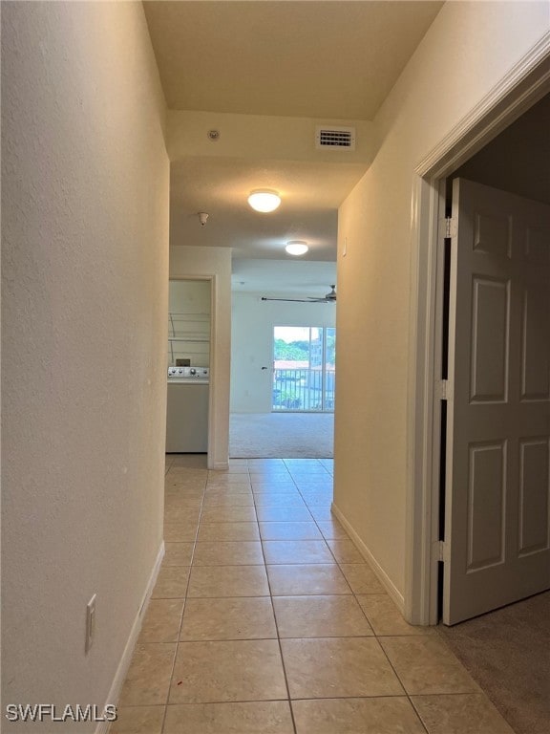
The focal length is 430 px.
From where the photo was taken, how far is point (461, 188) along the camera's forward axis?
184cm

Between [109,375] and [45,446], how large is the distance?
468 millimetres

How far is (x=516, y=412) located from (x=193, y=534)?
208cm

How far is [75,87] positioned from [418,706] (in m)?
2.06

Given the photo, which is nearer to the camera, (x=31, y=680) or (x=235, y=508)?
(x=31, y=680)

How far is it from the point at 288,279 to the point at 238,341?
2.27 m

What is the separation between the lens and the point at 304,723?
1363mm

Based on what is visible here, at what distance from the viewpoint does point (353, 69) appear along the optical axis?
6.66 ft

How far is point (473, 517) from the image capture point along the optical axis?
1.91 m

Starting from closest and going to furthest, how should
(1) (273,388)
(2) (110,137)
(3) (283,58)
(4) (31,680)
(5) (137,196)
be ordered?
(4) (31,680) < (2) (110,137) < (5) (137,196) < (3) (283,58) < (1) (273,388)

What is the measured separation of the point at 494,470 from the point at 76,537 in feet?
5.77

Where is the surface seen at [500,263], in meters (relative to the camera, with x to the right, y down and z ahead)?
(1.04, -0.48, 1.98)

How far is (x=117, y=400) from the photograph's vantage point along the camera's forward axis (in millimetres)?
1411

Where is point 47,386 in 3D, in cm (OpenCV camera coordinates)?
(-46, 4, 86)

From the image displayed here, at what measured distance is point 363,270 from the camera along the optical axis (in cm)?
266

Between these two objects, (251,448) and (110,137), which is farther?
(251,448)

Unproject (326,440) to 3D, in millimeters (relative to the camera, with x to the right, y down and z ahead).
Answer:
(751, 1074, 6293)

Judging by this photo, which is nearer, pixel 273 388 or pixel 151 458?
pixel 151 458

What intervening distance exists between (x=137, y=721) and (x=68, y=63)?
1.82 meters

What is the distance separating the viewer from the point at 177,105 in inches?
91.7

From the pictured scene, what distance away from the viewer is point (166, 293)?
97.6 inches

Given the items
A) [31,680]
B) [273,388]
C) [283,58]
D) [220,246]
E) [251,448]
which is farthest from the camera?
[273,388]

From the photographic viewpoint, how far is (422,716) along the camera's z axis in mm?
1396
